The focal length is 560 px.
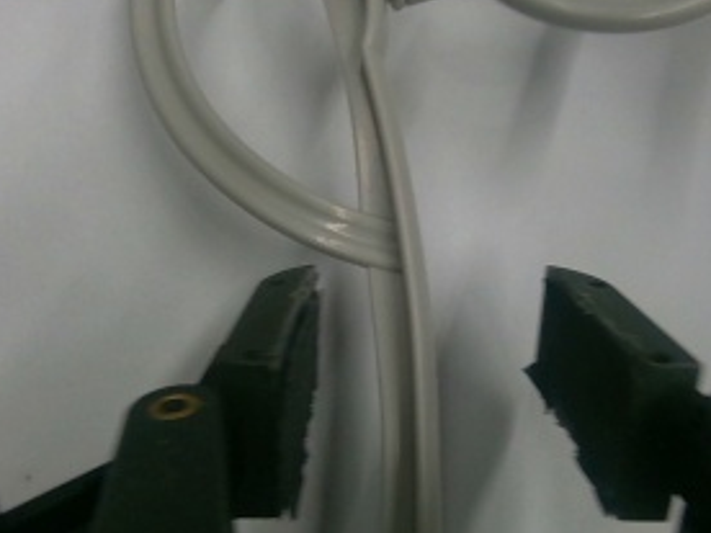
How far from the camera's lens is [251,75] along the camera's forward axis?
0.471 feet

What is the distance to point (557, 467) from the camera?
114 millimetres

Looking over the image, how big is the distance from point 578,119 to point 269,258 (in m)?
0.100

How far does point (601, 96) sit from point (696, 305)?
0.065m

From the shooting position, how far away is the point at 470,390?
0.390 ft

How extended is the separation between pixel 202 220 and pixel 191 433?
0.055 meters

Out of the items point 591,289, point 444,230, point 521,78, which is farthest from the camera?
point 521,78

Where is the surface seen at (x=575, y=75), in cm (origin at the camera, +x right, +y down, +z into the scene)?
(6.4, -5.5, 16.0)

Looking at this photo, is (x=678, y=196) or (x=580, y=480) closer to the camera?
(x=580, y=480)

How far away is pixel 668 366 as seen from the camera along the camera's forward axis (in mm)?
67

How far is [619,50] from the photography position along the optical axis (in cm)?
16.7

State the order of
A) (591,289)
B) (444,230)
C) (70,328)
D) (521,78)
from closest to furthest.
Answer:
1. (591,289)
2. (70,328)
3. (444,230)
4. (521,78)

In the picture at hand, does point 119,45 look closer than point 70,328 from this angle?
No

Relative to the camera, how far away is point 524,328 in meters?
0.126

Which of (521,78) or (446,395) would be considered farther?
(521,78)

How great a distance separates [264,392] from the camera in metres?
0.067

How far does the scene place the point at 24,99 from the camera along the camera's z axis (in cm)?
13.1

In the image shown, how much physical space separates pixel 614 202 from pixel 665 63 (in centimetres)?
5.8

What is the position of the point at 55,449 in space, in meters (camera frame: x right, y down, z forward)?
(-0.053, 0.032, 0.100)

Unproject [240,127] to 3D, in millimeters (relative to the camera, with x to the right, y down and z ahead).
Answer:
(-27, -34, 137)

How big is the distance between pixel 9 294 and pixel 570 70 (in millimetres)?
152

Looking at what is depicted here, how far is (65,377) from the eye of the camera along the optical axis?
107 millimetres
